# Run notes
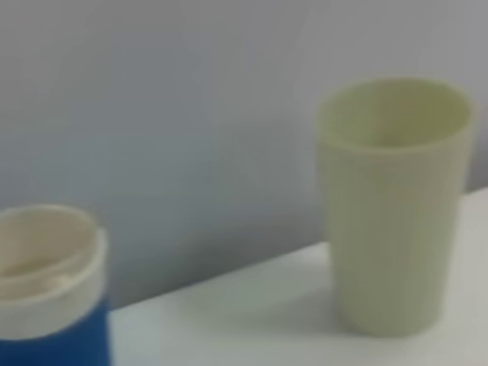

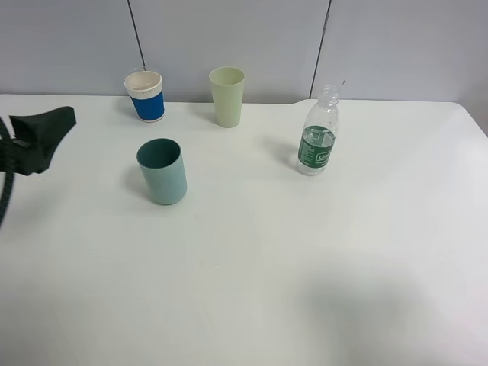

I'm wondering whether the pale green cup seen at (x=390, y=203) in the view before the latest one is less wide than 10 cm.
yes

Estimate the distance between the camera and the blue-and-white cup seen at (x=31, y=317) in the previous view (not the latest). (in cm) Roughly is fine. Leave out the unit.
46

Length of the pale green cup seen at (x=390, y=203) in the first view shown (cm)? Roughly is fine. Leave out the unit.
14

